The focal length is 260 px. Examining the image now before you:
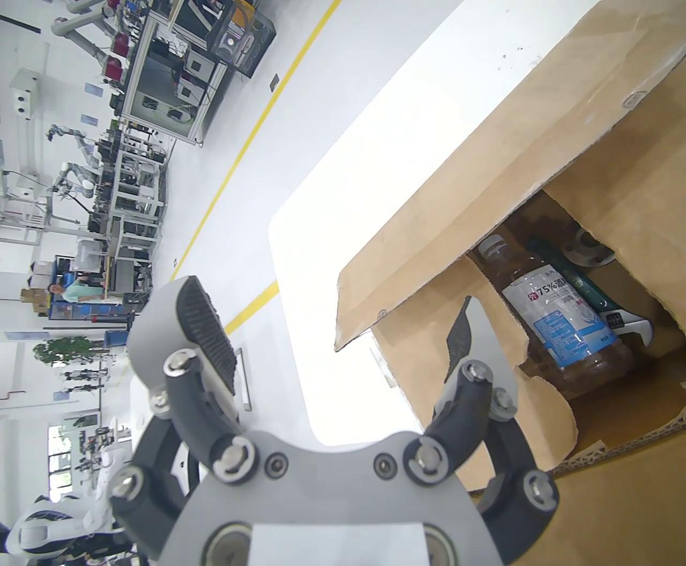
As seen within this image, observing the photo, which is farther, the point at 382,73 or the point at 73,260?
the point at 73,260

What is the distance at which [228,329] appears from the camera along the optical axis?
2280 mm

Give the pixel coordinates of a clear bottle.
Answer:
(563, 332)

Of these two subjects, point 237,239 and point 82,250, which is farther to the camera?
point 82,250

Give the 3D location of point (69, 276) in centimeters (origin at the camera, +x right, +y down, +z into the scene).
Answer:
(-512.1, -17.3, 463.7)

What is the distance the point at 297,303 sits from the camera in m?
0.624

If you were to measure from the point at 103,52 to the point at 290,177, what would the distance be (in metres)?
2.891

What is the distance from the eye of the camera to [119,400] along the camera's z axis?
5201 mm

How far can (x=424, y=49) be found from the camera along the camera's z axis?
42.4cm

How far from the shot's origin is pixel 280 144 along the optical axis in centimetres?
189.0

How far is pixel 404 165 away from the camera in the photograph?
443mm

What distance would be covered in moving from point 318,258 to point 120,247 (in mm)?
5433

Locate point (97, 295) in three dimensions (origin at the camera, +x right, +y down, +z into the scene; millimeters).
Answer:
(-4419, 183, 4554)

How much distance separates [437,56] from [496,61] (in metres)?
0.107

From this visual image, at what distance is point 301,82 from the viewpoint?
1772 millimetres

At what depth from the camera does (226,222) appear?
8.110 feet

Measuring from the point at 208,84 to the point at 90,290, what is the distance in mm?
4283

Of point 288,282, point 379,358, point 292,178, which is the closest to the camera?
point 379,358

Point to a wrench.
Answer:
(611, 318)
